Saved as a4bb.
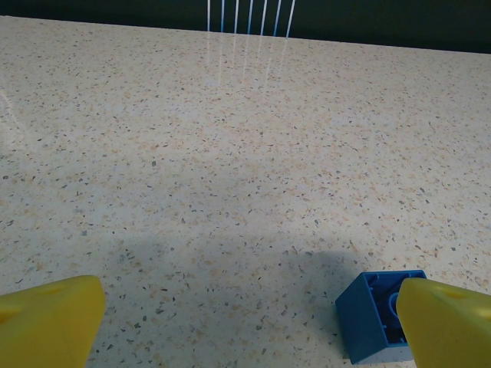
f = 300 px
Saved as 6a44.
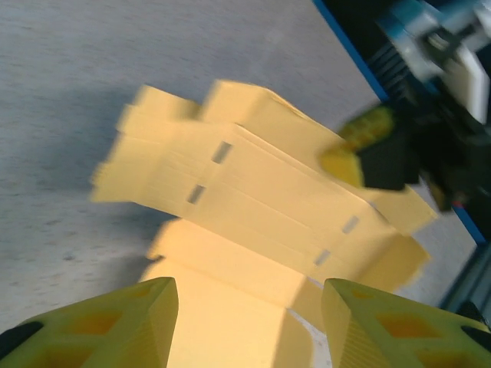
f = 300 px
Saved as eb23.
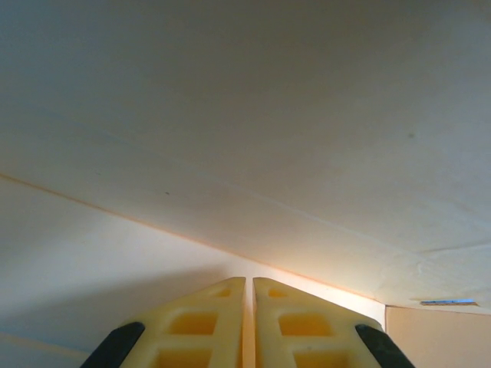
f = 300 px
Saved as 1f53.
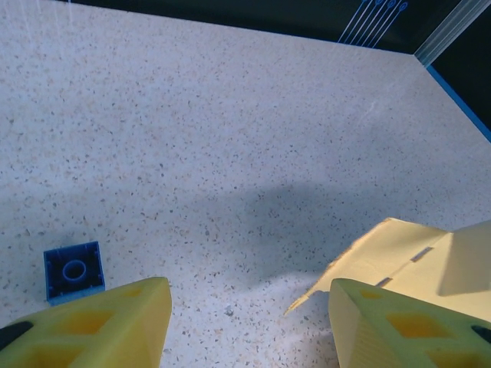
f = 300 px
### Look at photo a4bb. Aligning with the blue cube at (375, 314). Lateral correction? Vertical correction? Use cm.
5.3 to the right and 3.2 down

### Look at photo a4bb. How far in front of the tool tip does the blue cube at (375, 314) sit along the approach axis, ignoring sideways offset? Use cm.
1.9

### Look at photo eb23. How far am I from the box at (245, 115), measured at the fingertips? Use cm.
6.5

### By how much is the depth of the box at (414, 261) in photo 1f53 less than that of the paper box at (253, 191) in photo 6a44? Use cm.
8.9

